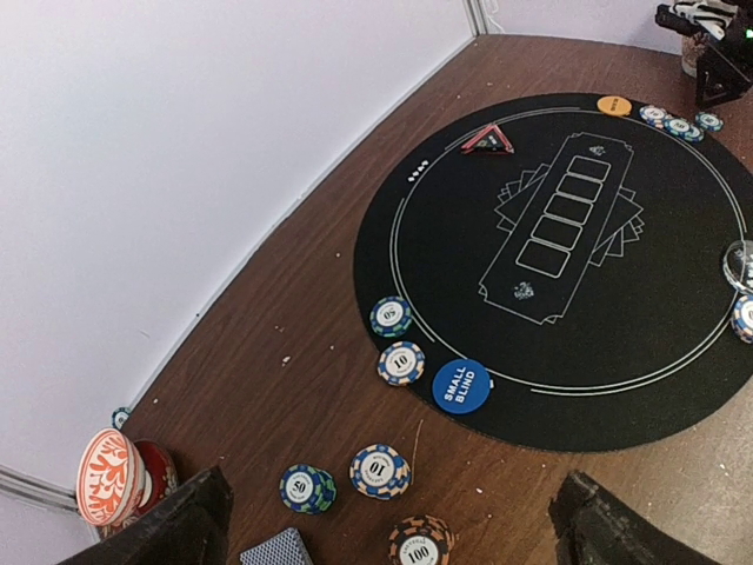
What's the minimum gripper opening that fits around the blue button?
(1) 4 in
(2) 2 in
2
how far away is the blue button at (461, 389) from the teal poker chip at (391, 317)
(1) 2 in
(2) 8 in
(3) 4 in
3
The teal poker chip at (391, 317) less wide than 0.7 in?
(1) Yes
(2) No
2
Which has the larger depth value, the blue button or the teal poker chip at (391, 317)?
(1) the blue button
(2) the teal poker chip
2
